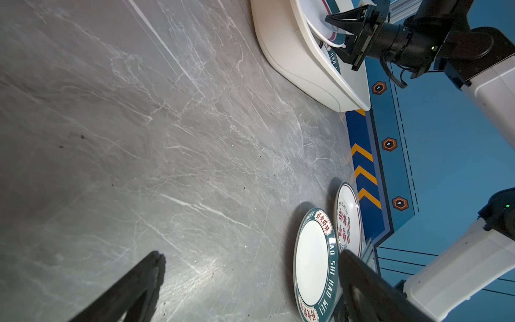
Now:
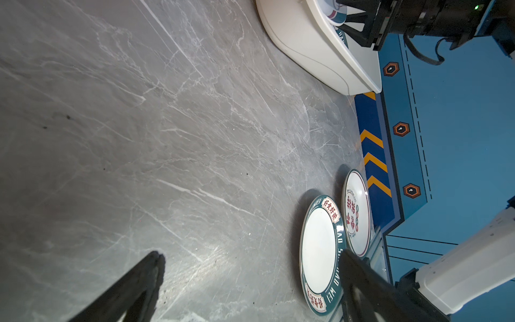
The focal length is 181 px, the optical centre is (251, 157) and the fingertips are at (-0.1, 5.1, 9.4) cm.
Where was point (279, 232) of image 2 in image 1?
[273, 244]
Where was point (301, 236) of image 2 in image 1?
[295, 248]
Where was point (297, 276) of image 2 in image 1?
[290, 288]
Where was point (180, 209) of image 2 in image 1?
[180, 223]
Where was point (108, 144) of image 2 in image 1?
[117, 161]
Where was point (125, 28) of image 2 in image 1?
[136, 54]
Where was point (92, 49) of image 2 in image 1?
[106, 74]
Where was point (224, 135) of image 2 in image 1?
[223, 151]
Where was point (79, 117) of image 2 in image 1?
[92, 137]
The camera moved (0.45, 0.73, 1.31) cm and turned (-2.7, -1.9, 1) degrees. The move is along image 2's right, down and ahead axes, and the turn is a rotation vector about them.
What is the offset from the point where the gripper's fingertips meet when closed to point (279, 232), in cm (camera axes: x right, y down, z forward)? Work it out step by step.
Match in image 1: (273, 244)
Lens distortion: small
Without the rotation = (273, 244) rotated by (2.7, 1.9, -1) degrees = (280, 234)
Parallax in y = 234 - 232 = 2 px, too small to triangulate
Estimated depth ≈ 26.2 cm
Right of the camera ≈ 4.1 cm
Down from the camera ≈ 10.1 cm
From the fingertips = (right, down, depth) - fingertips = (4.1, 10.1, 26.2) - (-0.1, 5.1, 9.4) = (4.2, 5.0, 16.8) cm
Would the fingertips close on that exact spot? no
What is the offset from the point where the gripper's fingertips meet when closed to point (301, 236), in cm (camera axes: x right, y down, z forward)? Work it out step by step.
Match in image 1: (295, 248)
Lens distortion: small
Without the rotation = (295, 248) rotated by (2.7, 1.9, -1) degrees = (302, 237)
Parallax in x = 302 - 301 = 1 px, too small to triangulate
Estimated depth ≈ 27.0 cm
Right of the camera ≈ 7.6 cm
Down from the camera ≈ 11.0 cm
From the fingertips = (right, down, depth) - fingertips = (7.6, 11.0, 27.0) - (-0.1, 5.1, 9.4) = (7.7, 5.9, 17.6) cm
Would the fingertips close on that exact spot? no
